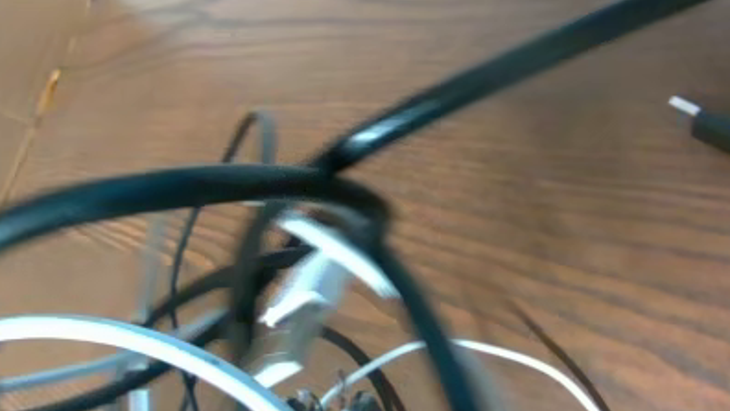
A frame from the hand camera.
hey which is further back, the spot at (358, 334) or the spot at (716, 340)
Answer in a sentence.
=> Of the spot at (358, 334) and the spot at (716, 340), the more distant from the viewpoint is the spot at (358, 334).
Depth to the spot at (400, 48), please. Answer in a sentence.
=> Relative to the camera, the spot at (400, 48) sits at a depth of 0.403 meters.
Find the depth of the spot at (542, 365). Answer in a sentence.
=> Measured from the camera, the spot at (542, 365) is 0.269 meters away.
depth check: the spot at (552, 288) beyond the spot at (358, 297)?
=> no
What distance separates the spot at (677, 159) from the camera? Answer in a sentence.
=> The spot at (677, 159) has a depth from the camera of 0.270 meters.
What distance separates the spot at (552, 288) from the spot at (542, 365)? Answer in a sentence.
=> The spot at (552, 288) and the spot at (542, 365) are 0.036 meters apart.
